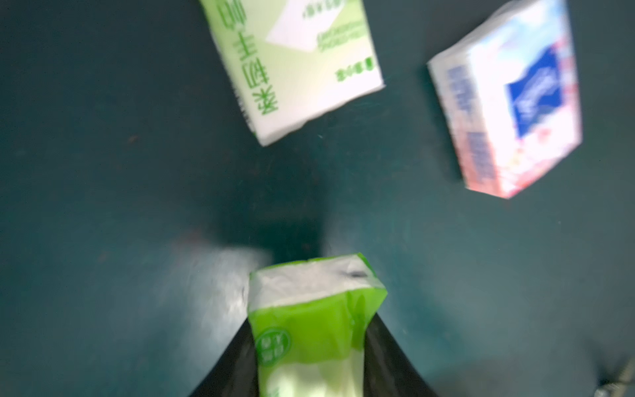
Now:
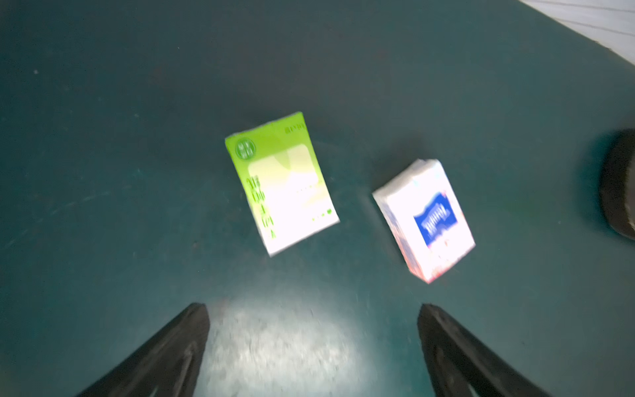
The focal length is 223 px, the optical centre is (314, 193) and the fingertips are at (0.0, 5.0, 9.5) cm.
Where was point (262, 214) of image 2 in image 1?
[243, 57]
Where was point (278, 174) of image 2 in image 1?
out of view
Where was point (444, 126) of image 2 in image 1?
out of view
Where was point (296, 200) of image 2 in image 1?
[308, 29]
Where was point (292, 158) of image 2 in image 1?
out of view
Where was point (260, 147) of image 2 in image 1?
out of view
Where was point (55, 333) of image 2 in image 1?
out of view
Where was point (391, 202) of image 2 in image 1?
[473, 60]
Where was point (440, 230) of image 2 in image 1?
[540, 114]
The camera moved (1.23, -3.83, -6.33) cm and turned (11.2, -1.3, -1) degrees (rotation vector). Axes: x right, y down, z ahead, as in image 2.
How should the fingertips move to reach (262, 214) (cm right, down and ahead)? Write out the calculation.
Match in image 1: (243, 57)
Lens distortion: small
Corrected for the turn = (243, 57) rotated by (-11.2, 1.3, 1) degrees = (256, 111)
Parallax in y = 111 − 214 = -103 px
Pixels from centre = 111 − 193 = -82 px
Depth = (focal length × move down − pixels from centre × move ahead) / parallax = (223 × (-3.83) − (-82) × (-6.33)) / (-103) = (-854.09 − 519.06) / (-103) = -1373.15 / (-103) = 13.3 cm
Right of the camera = (x − centre x) × depth / focal length = (262 − 314) × 13.3 / 223 = -3.1 cm
Down from the camera = (y − centre y) × depth / focal length = (214 − 193) × 13.3 / 223 = 1.3 cm
From the fingertips = (right, down, depth) − fingertips = (-3.1, 1.3, 13.3) − (0.0, 5.0, 9.5) = (-3.1, -3.7, 3.8) cm
Between the fingers? no
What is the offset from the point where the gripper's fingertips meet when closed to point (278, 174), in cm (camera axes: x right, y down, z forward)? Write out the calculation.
Match in image 1: out of view, so can't triangulate
Depth ≈ 13.9 cm
Right of the camera = (x − centre x) × depth / focal length = (278 − 314) × 13.9 / 223 = -2.2 cm
Down from the camera = (y − centre y) × depth / focal length = (174 − 193) × 13.9 / 223 = -1.2 cm
From the fingertips = (right, down, depth) − fingertips = (-2.2, -1.2, 13.9) − (0.0, 5.0, 9.5) = (-2.2, -6.2, 4.4) cm
Between the fingers? no
